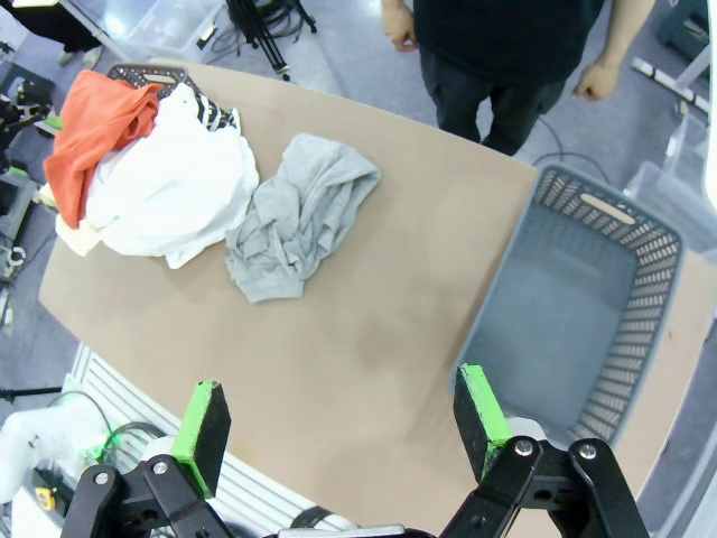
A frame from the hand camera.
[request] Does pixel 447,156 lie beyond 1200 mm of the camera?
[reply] No
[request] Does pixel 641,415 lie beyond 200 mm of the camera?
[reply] Yes
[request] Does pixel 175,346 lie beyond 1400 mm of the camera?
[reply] No
